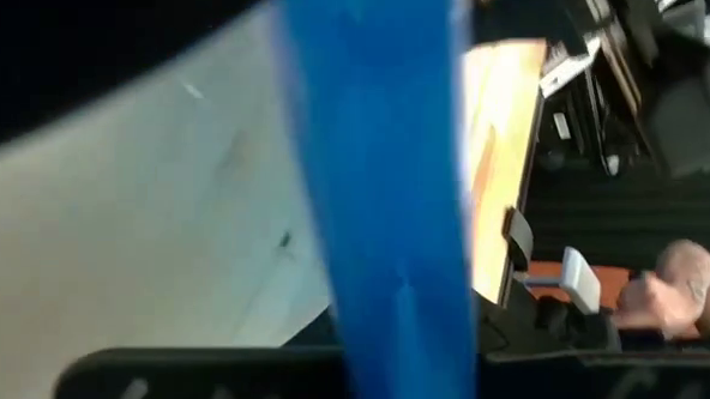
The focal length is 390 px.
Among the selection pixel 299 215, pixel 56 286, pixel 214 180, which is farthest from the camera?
pixel 299 215

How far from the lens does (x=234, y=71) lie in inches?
4.22

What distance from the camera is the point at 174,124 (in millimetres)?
95

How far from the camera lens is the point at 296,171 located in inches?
4.87

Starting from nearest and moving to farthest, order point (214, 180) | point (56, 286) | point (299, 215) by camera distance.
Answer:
1. point (56, 286)
2. point (214, 180)
3. point (299, 215)

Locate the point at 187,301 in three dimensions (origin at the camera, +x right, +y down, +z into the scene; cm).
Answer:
(-4.2, 2.5, 9.7)

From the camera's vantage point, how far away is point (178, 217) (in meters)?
0.096

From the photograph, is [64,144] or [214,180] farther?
[214,180]

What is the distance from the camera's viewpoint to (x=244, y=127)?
10.9 cm

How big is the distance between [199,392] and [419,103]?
37mm

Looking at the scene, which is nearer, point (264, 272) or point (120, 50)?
point (120, 50)

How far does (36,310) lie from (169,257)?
26mm

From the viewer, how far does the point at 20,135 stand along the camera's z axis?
7.4 cm

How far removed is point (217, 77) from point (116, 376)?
0.085 metres

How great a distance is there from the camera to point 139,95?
0.089 metres

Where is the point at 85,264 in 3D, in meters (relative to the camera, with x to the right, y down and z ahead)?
(-0.056, 0.013, 0.082)

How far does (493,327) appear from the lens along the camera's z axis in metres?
0.065

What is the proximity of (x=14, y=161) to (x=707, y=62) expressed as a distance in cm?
19.7

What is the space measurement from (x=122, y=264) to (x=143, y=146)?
27 mm

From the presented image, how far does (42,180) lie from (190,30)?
48 mm

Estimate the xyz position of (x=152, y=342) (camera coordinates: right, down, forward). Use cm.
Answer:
(-4.7, 3.3, 9.1)

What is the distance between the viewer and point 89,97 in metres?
0.082
